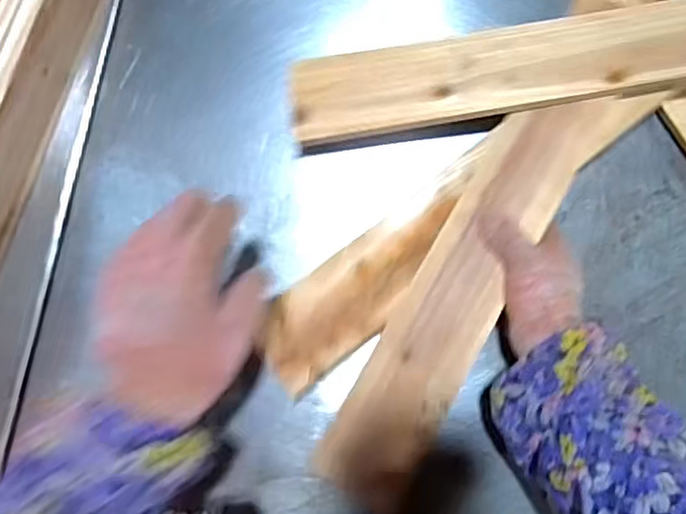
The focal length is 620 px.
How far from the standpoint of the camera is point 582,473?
40.6cm

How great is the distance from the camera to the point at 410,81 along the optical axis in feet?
1.748

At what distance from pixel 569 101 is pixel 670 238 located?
0.175 meters

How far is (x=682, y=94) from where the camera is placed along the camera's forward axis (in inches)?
21.19

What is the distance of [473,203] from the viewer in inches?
20.67

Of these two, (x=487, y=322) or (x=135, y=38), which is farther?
(x=135, y=38)

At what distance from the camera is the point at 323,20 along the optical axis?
593mm

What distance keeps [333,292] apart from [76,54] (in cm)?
31.0

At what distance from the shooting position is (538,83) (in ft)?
1.698

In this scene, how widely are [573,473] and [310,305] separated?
0.254 metres

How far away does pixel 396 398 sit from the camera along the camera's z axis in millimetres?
512

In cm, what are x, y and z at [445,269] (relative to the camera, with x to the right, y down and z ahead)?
(8.9, 1.0, 52.1)

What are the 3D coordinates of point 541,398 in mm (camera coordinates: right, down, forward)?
(152, 107, 460)

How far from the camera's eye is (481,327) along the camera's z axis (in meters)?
0.507

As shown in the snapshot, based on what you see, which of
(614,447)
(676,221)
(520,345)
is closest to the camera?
(614,447)

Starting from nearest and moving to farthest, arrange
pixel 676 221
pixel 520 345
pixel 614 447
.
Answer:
1. pixel 614 447
2. pixel 520 345
3. pixel 676 221

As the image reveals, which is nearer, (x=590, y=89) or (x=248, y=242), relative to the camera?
(x=590, y=89)

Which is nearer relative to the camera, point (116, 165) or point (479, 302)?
point (479, 302)

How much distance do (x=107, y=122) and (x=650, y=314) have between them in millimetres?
534

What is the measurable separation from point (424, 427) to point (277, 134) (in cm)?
29.1

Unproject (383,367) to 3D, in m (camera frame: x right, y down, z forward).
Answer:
(0.036, 0.090, 0.519)

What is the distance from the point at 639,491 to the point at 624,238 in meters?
0.264

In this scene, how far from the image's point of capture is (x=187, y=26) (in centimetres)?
60.1
